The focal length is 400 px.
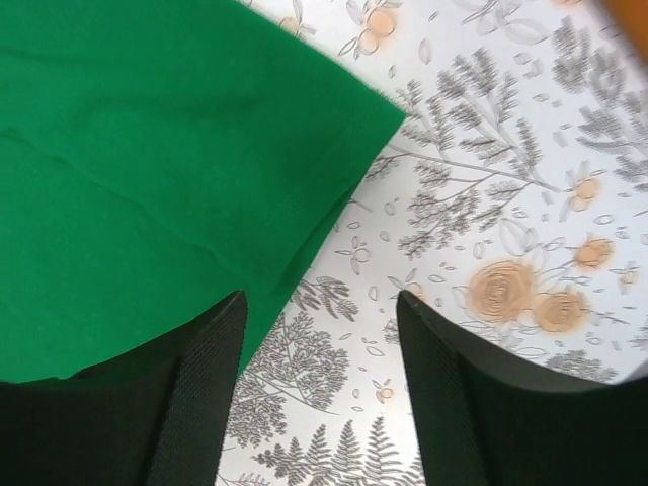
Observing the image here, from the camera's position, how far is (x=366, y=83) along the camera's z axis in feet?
0.617

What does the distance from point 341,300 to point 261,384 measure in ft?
0.244

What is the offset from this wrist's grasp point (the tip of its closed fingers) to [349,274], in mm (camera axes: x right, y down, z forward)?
(15, -4, 72)

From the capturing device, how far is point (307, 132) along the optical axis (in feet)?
0.626

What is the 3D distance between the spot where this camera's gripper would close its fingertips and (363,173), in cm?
7.9

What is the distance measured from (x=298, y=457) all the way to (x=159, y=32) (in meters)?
0.258

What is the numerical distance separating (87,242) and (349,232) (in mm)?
138

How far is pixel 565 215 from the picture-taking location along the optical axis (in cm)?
21.5

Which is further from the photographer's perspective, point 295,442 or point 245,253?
point 295,442

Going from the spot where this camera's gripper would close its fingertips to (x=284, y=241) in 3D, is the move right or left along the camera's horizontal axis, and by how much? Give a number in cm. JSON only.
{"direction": "left", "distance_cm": 2.0}

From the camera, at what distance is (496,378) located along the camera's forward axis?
0.228ft

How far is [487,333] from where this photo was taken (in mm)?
237

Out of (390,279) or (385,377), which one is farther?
(385,377)

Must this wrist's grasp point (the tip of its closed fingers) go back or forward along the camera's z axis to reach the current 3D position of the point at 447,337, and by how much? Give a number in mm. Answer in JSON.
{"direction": "back", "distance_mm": 53}

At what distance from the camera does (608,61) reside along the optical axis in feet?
0.622

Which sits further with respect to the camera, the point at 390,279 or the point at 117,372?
the point at 390,279

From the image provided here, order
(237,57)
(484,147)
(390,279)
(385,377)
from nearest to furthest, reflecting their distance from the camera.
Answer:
(237,57)
(484,147)
(390,279)
(385,377)

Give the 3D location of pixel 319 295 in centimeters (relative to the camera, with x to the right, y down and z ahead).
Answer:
(-0.3, 2.7, 22.5)

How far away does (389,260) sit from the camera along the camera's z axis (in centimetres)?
21.9

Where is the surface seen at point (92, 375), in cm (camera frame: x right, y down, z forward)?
(-4.2, 2.3, 7.2)

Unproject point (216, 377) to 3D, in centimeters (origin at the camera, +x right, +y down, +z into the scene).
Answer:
(-2.9, 3.5, 10.6)

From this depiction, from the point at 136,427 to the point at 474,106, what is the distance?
19.4cm

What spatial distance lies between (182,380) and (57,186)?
0.166 metres

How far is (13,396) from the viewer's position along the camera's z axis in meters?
0.042

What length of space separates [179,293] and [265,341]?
0.056 metres

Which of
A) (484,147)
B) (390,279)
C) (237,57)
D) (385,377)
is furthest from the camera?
(385,377)

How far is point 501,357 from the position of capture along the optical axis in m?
0.085
